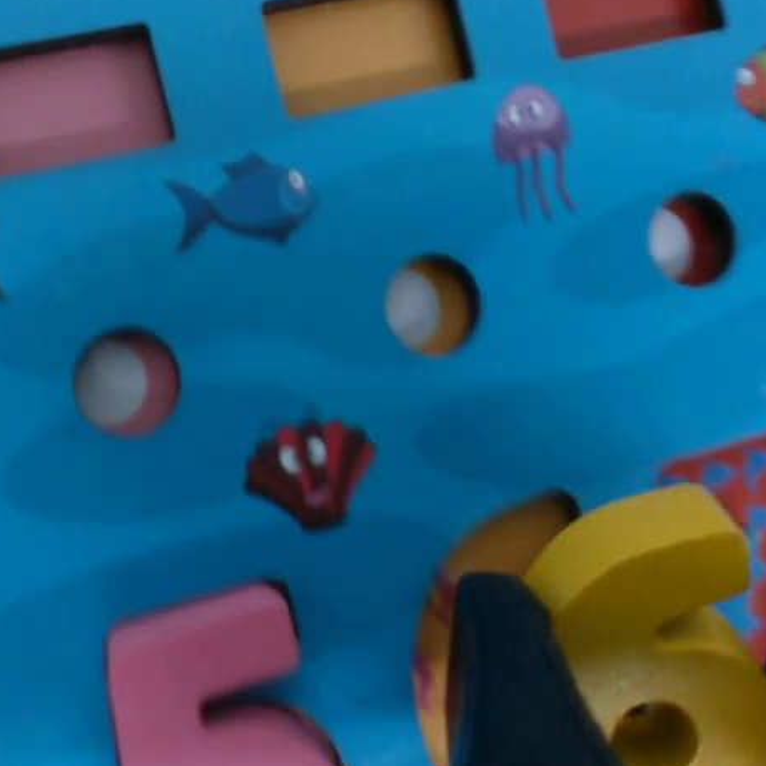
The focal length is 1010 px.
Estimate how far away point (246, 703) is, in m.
0.12
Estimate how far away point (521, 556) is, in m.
0.13
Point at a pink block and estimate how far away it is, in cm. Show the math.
Position in the image: (79, 104)
Edges: (46, 52), (64, 162)
Apparent size = sqrt((64 - 46)**2 + (162 - 52)**2) = 111 px
Actual size ~ 1.4 cm
Depth = focal length * actual size / apparent size = 1010 * 1.4 / 111 = 12.7 cm
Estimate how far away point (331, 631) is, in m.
0.13
